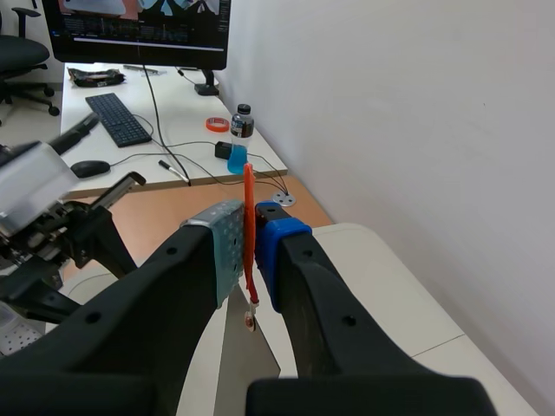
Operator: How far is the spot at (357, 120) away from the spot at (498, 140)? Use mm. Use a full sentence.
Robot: Measured in 3D, the distance from the spot at (357, 120) to the spot at (498, 140) is 362 millimetres.
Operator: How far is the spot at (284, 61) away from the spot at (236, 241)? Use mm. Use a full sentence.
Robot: Measured in 3D, the distance from the spot at (284, 61) to the spot at (236, 241) is 1141 millimetres.
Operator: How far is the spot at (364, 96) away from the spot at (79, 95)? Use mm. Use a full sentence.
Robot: Measured in 3D, the distance from the spot at (364, 96) to the spot at (79, 95) is 1162 millimetres.
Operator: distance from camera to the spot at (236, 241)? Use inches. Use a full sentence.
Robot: Seen from the camera, the spot at (236, 241) lies at a depth of 4.7 inches.
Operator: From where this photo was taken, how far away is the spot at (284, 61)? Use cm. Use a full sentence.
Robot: The range from the camera to the spot at (284, 61) is 114.4 centimetres.
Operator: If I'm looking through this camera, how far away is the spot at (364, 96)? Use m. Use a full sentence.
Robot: The spot at (364, 96) appears at a camera distance of 0.824 metres.
